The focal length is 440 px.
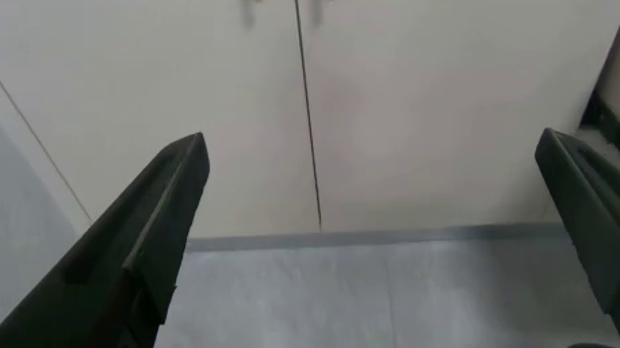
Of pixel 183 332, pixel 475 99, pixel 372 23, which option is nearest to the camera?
pixel 372 23

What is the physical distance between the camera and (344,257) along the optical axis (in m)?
0.882

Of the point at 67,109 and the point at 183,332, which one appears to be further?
the point at 183,332

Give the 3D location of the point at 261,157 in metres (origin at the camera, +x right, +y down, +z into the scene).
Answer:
(-0.071, -0.026, 0.692)

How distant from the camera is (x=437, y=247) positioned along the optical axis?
88.0 centimetres

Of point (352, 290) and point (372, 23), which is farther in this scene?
point (352, 290)

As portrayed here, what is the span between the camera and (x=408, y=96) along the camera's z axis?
2.004 ft

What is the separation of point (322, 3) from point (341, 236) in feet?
1.607

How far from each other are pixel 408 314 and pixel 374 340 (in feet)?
0.260

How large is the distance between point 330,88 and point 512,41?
246mm

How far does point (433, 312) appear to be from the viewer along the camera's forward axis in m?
0.791

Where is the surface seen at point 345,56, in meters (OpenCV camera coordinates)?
(0.049, -0.154, 0.569)

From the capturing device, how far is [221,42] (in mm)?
560

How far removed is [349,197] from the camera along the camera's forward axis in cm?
75.2

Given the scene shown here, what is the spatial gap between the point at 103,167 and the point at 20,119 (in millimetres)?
125

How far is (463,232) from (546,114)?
1.073ft

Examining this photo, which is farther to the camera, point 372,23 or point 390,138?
point 390,138

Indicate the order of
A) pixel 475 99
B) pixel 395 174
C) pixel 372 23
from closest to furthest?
1. pixel 372 23
2. pixel 475 99
3. pixel 395 174

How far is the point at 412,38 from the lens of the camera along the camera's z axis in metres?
0.550

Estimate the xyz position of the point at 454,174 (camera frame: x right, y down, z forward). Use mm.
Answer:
(243, 0, 715)

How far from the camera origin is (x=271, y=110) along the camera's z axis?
2.070ft

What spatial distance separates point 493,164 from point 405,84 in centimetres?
22.4

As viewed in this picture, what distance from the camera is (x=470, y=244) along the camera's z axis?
87.7 cm
